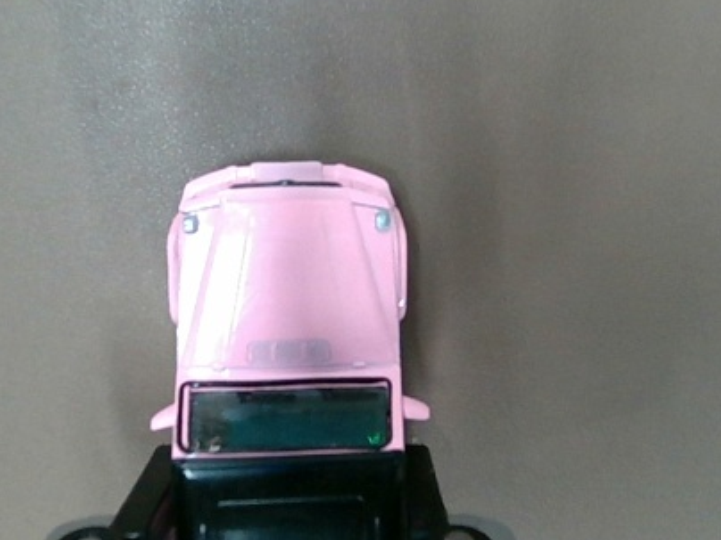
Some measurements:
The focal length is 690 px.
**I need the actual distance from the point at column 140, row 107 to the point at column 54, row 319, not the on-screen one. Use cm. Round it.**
About 6 cm.

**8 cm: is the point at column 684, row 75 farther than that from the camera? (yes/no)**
Yes.

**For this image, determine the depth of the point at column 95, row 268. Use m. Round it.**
About 0.17 m.

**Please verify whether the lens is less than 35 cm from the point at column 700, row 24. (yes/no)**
Yes.

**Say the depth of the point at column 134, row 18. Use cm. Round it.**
About 15 cm.

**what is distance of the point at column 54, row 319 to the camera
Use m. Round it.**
About 0.17 m.

